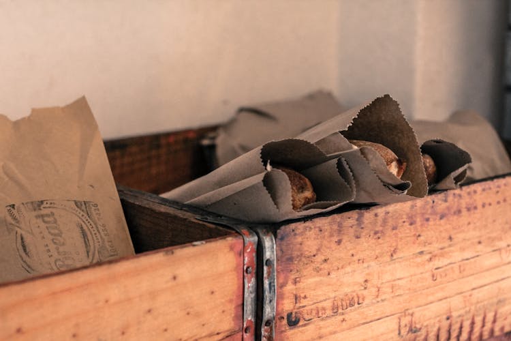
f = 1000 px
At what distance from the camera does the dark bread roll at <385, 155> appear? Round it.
1.3 m.

